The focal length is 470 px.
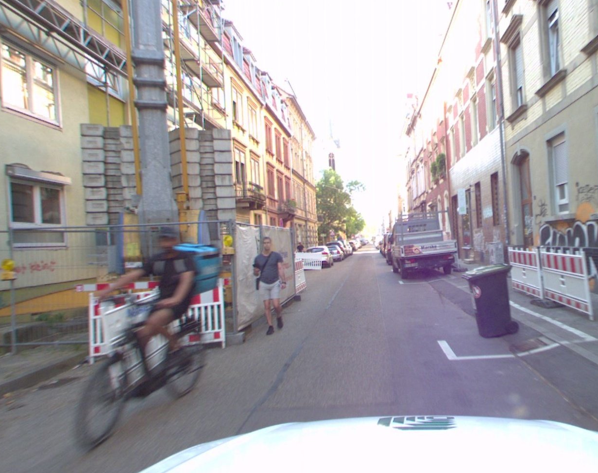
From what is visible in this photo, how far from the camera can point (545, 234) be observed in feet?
39.0

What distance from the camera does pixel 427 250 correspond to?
652 inches

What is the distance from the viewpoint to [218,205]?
40.9ft

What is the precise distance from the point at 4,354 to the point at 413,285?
10007 mm

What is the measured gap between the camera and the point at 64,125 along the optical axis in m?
12.9

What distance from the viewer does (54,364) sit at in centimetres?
777

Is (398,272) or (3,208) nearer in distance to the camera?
(3,208)

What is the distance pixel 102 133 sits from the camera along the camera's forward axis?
1212 cm

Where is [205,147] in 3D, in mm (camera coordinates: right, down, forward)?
(-2109, -2178, 12604)

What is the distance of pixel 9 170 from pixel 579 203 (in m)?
12.0

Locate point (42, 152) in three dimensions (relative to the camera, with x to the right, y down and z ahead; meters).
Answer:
(-5.36, -1.82, 12.04)

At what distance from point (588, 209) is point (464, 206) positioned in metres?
11.8

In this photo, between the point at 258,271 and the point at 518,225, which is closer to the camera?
the point at 258,271

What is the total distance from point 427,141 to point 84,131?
96.8 ft

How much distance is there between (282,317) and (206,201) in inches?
179

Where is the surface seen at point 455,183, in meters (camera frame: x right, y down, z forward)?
(8.80, -2.91, 24.81)

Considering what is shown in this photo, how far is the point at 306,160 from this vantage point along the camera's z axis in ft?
183

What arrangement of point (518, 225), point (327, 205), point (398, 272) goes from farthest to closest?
point (327, 205) → point (398, 272) → point (518, 225)

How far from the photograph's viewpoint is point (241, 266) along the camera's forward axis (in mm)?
8428

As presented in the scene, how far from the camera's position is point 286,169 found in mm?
42897

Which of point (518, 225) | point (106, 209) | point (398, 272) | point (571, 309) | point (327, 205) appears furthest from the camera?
point (327, 205)

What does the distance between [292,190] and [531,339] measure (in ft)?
128

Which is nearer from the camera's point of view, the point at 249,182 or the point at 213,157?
the point at 213,157
